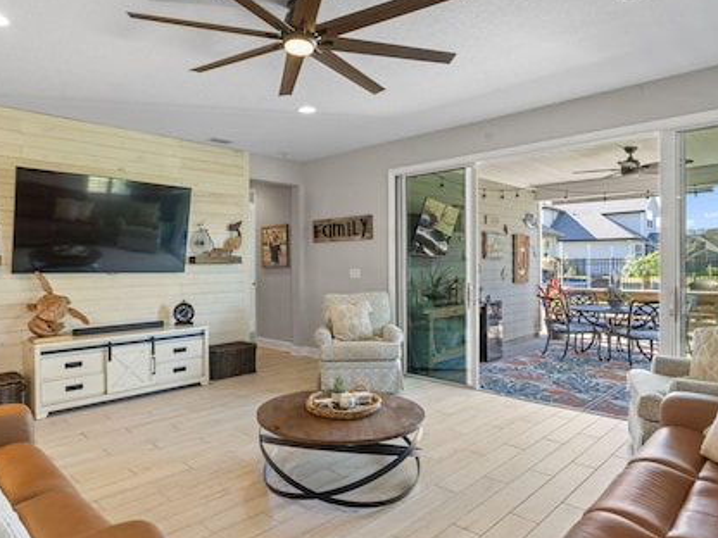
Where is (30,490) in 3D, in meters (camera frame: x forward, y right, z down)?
(1.64, -1.23, 0.83)

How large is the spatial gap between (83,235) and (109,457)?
2256 millimetres

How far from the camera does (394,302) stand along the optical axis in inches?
218

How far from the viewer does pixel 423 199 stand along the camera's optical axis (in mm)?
5350

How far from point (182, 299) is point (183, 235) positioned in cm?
74

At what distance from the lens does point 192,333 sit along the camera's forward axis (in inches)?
189

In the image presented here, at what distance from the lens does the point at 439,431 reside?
11.9 feet

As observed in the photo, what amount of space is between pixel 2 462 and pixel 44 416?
7.53 ft

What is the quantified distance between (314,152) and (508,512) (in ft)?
15.1

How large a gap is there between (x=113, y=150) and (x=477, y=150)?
3736mm

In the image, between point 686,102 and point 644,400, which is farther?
point 686,102

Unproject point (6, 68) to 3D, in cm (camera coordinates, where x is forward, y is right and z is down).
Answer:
(310, -255, -145)

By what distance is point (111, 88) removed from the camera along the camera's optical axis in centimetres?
354

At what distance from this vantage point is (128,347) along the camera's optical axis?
14.0 ft

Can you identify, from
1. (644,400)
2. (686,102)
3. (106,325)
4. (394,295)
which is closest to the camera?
(644,400)

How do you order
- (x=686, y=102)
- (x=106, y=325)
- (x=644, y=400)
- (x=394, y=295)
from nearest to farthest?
1. (x=644, y=400)
2. (x=686, y=102)
3. (x=106, y=325)
4. (x=394, y=295)

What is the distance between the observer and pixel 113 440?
10.9 feet

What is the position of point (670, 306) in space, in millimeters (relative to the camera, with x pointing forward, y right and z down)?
(3829, 2394, 283)

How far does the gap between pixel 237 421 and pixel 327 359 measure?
39.5 inches

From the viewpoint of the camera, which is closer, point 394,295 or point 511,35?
point 511,35

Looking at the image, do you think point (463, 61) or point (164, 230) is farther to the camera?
point (164, 230)

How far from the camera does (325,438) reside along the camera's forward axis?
238cm

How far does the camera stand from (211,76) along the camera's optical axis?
337cm
